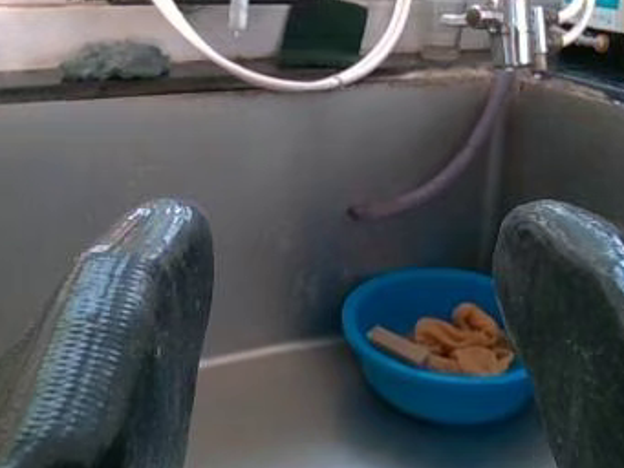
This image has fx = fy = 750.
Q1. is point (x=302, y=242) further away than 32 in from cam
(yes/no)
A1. No.

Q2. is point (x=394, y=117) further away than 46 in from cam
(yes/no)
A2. No.

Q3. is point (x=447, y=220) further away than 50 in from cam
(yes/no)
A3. No.

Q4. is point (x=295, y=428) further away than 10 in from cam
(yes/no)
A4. Yes.

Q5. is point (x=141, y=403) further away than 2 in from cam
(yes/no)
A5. Yes.

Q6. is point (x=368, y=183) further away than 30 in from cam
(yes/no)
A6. No.

